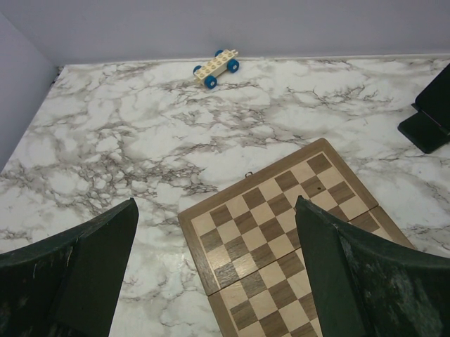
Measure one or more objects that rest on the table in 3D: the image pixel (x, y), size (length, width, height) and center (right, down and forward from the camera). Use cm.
- toy car base: [207, 74], [10.8, 5.7, 3.0], [-1.4, -22.2, 62.3] cm

